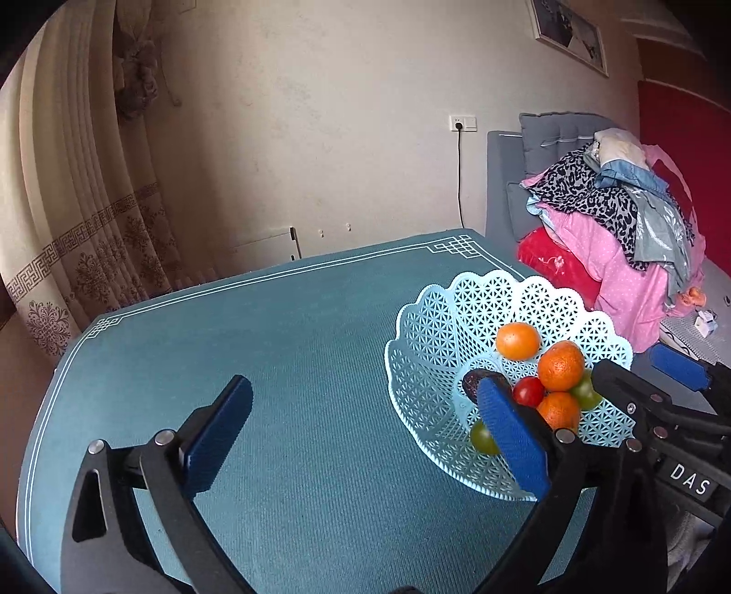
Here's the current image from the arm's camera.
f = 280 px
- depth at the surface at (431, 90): 109.2 centimetres
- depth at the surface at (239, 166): 108.4 centimetres
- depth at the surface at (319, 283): 39.1 centimetres
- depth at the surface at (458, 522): 13.7 centimetres
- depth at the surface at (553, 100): 119.5 centimetres
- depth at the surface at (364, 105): 108.0 centimetres
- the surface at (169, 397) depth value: 23.8 centimetres
